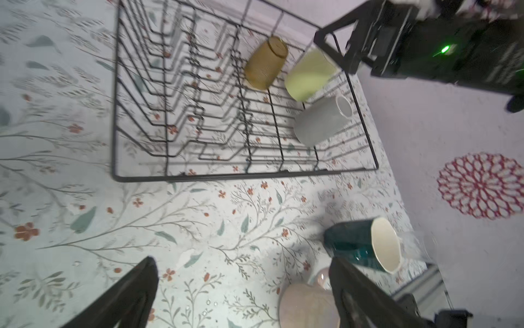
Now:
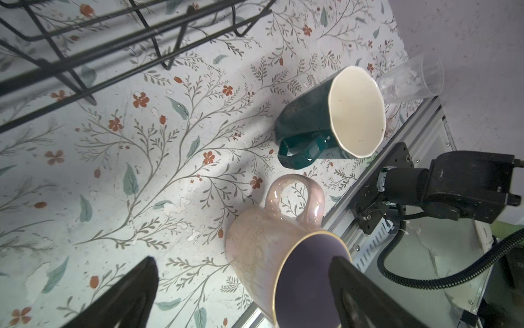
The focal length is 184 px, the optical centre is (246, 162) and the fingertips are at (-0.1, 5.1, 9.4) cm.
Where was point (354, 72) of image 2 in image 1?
[384, 222]
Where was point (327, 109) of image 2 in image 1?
[370, 234]
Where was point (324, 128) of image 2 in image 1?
[366, 243]
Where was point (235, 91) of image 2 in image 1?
[307, 201]
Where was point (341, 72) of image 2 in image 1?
[378, 219]
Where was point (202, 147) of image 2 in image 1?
[283, 224]
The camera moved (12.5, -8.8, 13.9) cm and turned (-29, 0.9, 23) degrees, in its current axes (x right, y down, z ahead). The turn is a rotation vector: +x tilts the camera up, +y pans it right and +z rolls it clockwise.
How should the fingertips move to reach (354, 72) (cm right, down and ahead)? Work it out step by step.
Match in image 1: (384, 222)
Lens distortion: small
Without the rotation = (384, 222) rotated by (29, -0.9, -23) degrees = (379, 69)
Shift in x = 379 - 354 = 25 px
Pixels from centre = 379 - 246 = 133 px
Depth = (focal length * move right - pixels from centre * move ahead) / shift = (184 * 12.5 - 133 * 13.9) / 25 = (2300 - 1848.7) / 25 = 451.3 / 25 = 18.1 cm
Right of the camera ~ 10.8 cm
Down from the camera ~ -8.3 cm
From the fingertips = (right, down, depth) - fingertips = (10.8, -8.3, 18.1) - (-0.1, 5.1, 9.4) = (10.9, -13.4, 8.7) cm
Is that point where the fingertips would close? no
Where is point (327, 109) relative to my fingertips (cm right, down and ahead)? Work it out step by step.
Match in image 1: (370, 234)
Lens distortion: small
Without the rotation = (370, 234) rotated by (29, -0.9, -23) degrees = (366, 87)
Shift in x = 366 - 327 = 39 px
Pixels from centre = 366 - 246 = 120 px
Depth = (focal length * move right - pixels from centre * move ahead) / shift = (184 * 12.5 - 120 * 13.9) / 39 = (2300 - 1668) / 39 = 632 / 39 = 16.2 cm
Right of the camera ~ 7.2 cm
Down from the camera ~ -4.4 cm
From the fingertips = (right, down, depth) - fingertips = (7.2, -4.4, 16.2) - (-0.1, 5.1, 9.4) = (7.3, -9.5, 6.8) cm
Is that point where the fingertips would close? no
